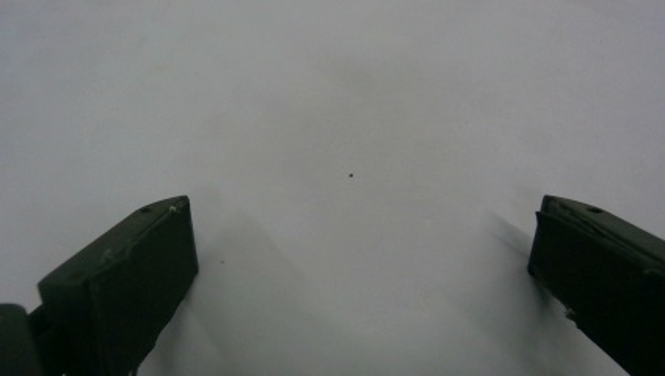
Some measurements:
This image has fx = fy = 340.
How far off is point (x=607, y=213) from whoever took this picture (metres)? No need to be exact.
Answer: 0.07 m
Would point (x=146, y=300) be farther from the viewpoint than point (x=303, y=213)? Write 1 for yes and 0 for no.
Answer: 0
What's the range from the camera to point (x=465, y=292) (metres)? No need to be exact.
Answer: 0.09 m
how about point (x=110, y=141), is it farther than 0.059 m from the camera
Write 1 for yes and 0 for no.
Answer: 1
